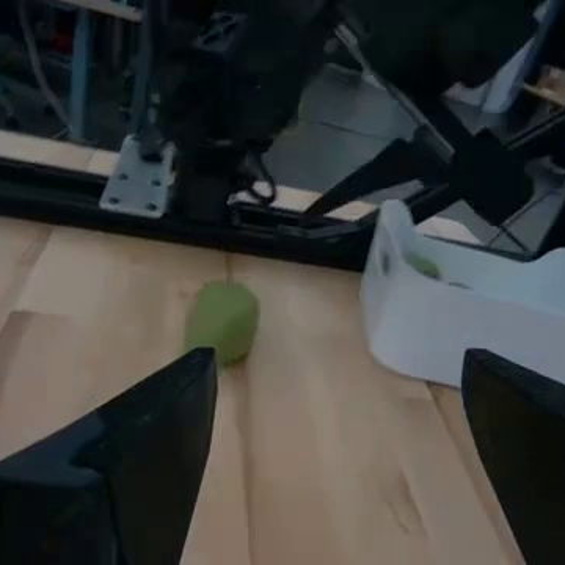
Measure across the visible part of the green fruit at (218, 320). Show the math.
True size: about 4.2 cm
Edge pixels: (191, 312), (255, 333)
Size in the image = sqrt((255 - 191)^2 + (333 - 312)^2) = 67 px
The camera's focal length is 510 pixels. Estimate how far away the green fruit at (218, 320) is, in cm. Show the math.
Distance from the camera = focal length * true size / size in the image = 510 * 4.2 / 67 = 32.0 cm
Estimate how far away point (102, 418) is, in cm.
7.2
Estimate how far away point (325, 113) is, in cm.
417.3
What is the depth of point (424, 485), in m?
0.28
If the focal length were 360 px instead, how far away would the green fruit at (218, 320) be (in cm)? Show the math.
Distance from the camera = focal length * true size / size in the image = 360 * 4.2 / 67 = 22.6 cm
